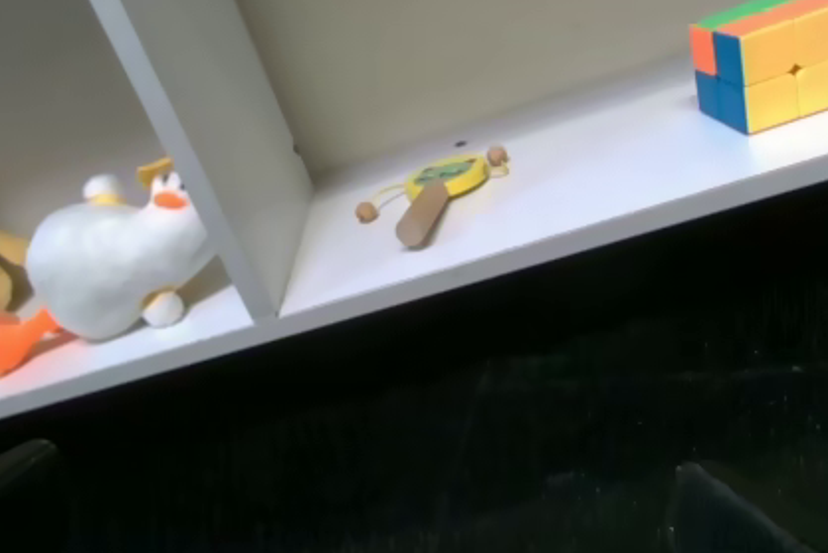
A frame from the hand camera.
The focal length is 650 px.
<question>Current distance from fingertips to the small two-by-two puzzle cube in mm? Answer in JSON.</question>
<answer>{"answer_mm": 303}</answer>
